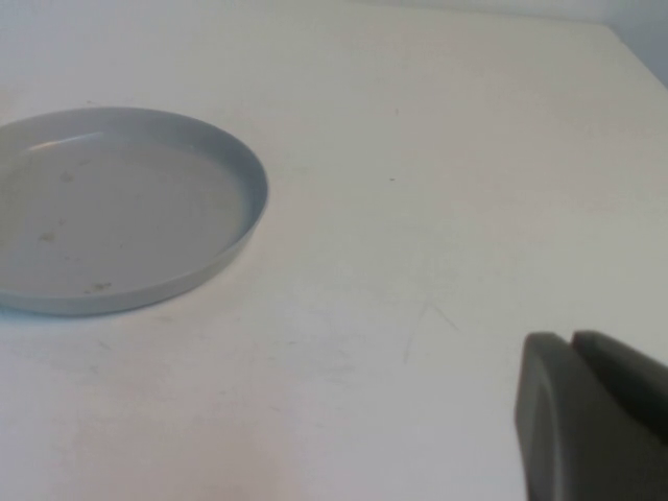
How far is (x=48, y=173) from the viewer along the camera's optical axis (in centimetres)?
38.9

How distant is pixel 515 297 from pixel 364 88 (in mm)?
267

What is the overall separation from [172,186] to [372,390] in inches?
7.41

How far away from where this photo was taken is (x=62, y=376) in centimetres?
27.9

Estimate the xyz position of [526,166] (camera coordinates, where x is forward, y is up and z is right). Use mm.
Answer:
(462, 71, 141)

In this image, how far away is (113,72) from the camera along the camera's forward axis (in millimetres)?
516

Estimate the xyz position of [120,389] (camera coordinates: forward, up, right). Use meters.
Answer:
(0.276, -0.055, -0.092)

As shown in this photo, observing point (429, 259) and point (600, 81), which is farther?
point (600, 81)

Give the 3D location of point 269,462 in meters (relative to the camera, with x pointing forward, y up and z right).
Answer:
(0.254, -0.080, -0.025)

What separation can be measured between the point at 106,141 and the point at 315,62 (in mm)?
226

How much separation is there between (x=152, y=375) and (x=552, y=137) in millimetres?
367

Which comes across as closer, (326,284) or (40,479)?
(40,479)

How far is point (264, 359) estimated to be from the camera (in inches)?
11.65

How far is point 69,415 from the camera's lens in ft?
0.866

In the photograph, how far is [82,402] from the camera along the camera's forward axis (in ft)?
0.885

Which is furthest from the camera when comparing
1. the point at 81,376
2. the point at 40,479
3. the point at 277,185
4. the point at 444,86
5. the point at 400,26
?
the point at 400,26

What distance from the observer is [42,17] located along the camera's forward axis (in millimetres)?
592

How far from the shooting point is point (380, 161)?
0.447m

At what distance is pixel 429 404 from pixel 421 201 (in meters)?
0.165

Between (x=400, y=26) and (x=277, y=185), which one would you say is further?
(x=400, y=26)

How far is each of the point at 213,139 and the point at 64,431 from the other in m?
0.223

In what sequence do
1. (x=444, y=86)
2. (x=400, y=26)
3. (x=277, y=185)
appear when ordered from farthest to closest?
(x=400, y=26) > (x=444, y=86) > (x=277, y=185)

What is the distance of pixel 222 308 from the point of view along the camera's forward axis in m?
0.320
